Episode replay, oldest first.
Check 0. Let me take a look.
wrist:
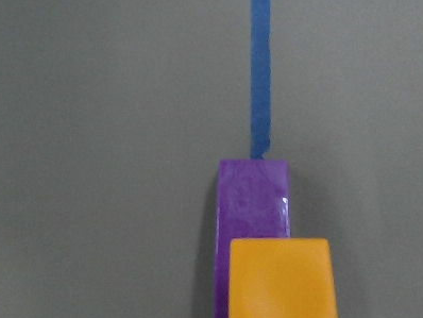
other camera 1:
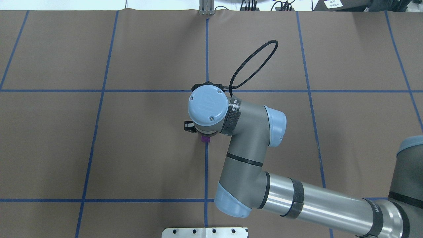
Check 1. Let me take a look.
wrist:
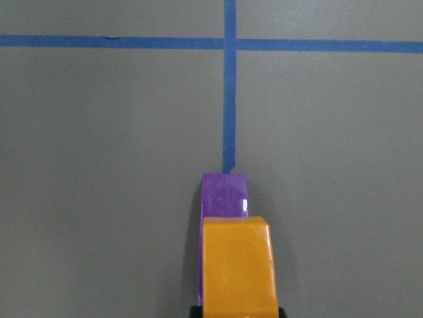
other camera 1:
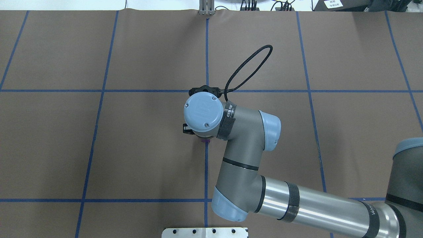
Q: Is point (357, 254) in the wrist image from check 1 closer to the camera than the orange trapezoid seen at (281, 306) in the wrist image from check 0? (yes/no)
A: no
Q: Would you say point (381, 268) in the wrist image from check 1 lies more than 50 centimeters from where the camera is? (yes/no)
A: no
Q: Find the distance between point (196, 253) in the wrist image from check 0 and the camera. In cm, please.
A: 23.9 centimeters
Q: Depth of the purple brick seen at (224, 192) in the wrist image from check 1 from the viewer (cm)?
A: 21.0 centimeters
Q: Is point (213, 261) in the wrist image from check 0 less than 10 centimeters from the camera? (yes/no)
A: no
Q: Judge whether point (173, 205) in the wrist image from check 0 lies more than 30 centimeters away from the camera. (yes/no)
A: no
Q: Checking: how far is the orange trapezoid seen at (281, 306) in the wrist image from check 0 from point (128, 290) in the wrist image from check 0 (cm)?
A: 11.2 centimeters
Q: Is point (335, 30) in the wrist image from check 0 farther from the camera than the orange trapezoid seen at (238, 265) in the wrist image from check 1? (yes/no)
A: yes
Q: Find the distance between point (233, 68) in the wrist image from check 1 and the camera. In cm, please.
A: 24.6 centimeters
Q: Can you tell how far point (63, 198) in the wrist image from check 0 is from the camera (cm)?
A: 24.6 centimeters
